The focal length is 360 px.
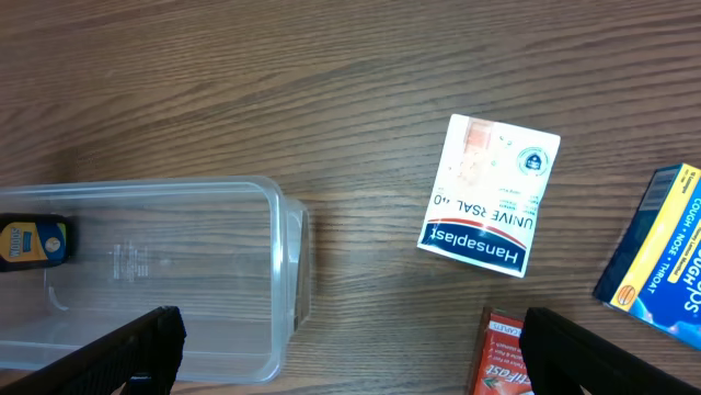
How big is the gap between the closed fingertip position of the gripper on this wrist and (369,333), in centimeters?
23.2

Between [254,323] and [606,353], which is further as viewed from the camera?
[254,323]

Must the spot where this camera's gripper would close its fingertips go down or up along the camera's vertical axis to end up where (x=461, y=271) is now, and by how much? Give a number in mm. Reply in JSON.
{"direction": "down", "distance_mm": 28}

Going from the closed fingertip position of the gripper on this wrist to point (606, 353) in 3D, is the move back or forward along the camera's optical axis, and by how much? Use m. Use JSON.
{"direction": "back", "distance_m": 0.029}

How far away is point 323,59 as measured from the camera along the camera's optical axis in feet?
1.10

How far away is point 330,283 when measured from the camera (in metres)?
0.32

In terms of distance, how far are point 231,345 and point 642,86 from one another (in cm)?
41.6

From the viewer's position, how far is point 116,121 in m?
0.38

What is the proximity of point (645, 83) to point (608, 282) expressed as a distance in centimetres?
16.0

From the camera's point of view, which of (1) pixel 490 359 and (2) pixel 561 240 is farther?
(2) pixel 561 240

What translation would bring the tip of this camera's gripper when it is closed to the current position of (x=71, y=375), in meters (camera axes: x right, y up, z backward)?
(-0.047, 0.004, 0.034)

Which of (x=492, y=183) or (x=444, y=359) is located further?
(x=444, y=359)

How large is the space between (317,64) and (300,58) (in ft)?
0.06

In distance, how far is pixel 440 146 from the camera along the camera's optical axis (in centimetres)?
30.8

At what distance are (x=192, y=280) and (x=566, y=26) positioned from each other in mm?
406

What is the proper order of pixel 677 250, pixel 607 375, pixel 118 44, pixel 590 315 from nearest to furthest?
pixel 607 375
pixel 677 250
pixel 590 315
pixel 118 44

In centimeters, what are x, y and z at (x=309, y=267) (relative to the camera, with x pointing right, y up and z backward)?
(-3.4, -6.4, -32.3)

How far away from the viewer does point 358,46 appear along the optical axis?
0.33 meters

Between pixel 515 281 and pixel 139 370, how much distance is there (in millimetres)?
281

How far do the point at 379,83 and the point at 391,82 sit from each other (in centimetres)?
1.1

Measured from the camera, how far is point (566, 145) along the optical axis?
0.29 meters

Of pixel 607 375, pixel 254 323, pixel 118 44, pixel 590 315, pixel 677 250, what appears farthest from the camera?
pixel 118 44

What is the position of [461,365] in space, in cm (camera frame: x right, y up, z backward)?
(9.5, -14.1, -29.3)

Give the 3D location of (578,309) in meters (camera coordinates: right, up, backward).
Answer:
(0.183, -0.090, -0.278)

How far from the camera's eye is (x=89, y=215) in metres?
0.38

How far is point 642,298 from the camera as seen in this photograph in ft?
0.81

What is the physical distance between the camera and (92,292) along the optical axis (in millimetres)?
368
